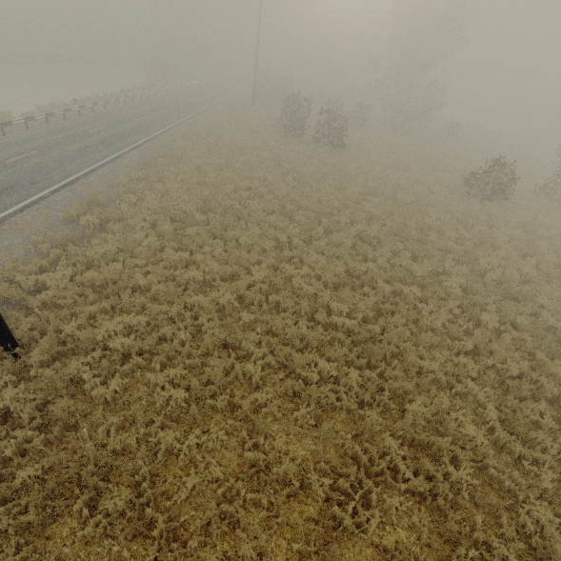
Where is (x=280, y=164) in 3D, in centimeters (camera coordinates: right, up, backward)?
(3, 823, -2136)

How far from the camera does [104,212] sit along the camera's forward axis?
40.5ft

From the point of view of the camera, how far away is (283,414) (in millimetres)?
6990

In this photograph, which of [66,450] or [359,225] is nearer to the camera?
[66,450]

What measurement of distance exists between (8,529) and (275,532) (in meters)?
4.10

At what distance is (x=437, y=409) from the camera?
730cm

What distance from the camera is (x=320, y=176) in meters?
19.2

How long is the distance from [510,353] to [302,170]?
52.6 ft

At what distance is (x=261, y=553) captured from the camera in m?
5.08

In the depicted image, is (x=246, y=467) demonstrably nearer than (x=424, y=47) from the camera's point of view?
Yes

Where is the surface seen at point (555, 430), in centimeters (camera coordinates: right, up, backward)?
(669, -365, -730)

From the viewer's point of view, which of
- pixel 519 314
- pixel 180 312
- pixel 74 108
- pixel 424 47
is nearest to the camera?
pixel 180 312

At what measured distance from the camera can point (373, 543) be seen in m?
5.31

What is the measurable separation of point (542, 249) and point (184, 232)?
1669 cm

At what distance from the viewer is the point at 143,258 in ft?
35.3

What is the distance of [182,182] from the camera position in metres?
16.8

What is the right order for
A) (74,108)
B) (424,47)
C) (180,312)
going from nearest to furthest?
(180,312)
(74,108)
(424,47)

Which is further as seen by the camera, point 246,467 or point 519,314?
point 519,314

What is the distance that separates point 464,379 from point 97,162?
20.2m
